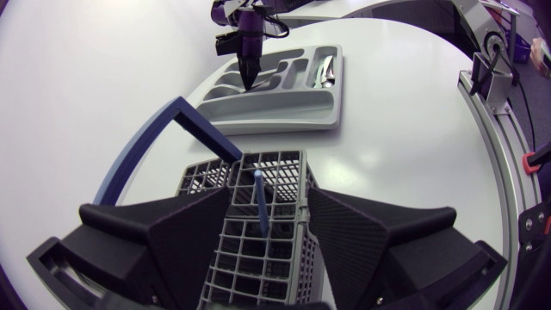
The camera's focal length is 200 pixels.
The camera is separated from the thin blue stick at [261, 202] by 0.112 meters.
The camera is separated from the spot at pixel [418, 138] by 0.230 meters.
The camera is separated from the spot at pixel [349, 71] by 0.401 meters.
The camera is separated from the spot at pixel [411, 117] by 0.256 meters.
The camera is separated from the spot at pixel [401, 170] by 0.219 meters.
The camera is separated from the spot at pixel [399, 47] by 0.377 meters.
